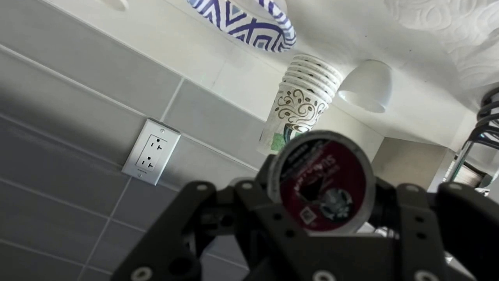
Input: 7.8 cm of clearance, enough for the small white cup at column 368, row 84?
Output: Yes
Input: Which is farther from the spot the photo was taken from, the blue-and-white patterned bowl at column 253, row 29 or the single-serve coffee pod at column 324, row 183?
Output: The more distant is the blue-and-white patterned bowl.
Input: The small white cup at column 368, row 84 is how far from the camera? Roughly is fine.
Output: 33 cm.
